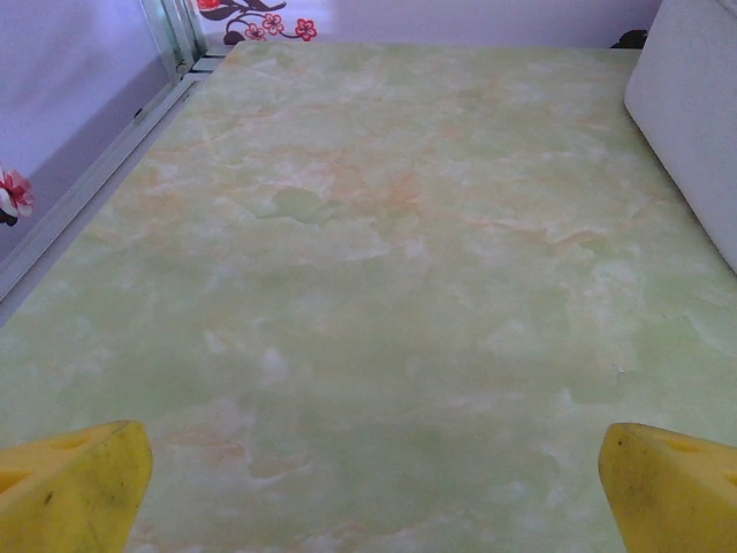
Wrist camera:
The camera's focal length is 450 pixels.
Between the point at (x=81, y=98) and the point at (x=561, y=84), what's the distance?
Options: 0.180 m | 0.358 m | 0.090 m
0.358 m
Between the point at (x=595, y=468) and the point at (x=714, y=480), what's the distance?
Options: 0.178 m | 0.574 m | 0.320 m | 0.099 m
0.099 m
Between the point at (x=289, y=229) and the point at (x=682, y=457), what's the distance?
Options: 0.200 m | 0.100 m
0.200 m
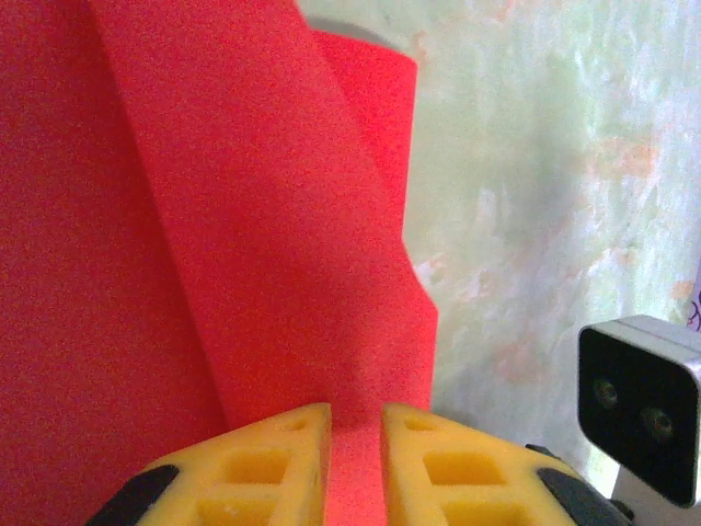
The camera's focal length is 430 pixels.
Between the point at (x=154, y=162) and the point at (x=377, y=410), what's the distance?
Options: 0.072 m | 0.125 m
0.072 m
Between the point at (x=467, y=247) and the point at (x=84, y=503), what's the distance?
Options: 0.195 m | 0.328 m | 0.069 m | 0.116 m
0.116 m
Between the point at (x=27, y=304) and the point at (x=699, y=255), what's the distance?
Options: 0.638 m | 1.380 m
0.638 m
